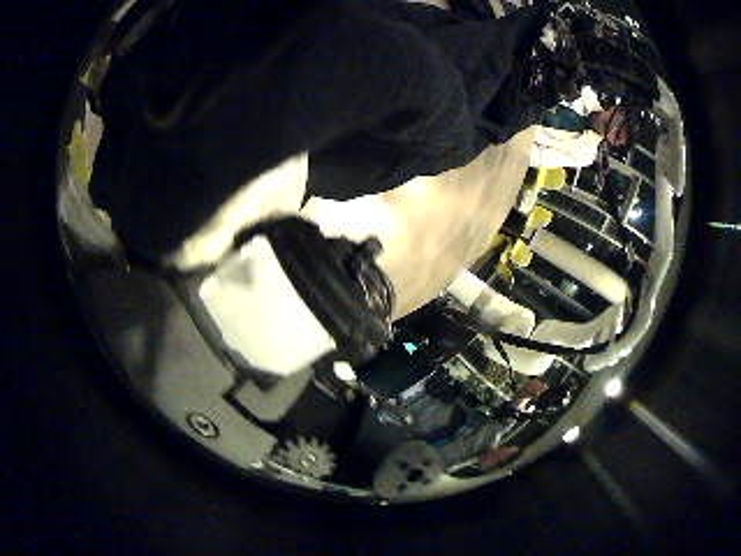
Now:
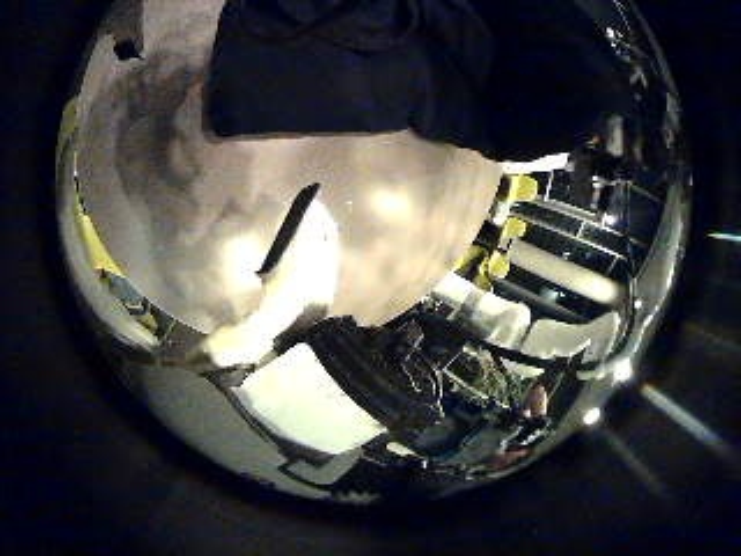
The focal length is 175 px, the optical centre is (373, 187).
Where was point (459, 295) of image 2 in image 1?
[470, 295]
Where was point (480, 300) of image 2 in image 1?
[489, 301]
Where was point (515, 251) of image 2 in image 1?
[538, 241]
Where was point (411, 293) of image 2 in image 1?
[421, 295]
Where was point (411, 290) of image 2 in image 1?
[421, 293]
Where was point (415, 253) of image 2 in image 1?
[425, 265]
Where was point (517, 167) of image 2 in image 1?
[543, 162]
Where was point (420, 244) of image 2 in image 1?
[430, 257]
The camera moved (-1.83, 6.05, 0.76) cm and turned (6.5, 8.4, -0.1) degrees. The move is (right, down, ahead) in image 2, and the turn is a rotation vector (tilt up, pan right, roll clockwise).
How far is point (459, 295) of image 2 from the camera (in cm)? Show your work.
In image 1: (470, 295)
Lens distortion: too large to triangulate
Depth ~ 41.7 cm
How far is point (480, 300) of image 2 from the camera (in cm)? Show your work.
In image 1: (489, 301)
Lens distortion: too large to triangulate
Depth ~ 37.9 cm
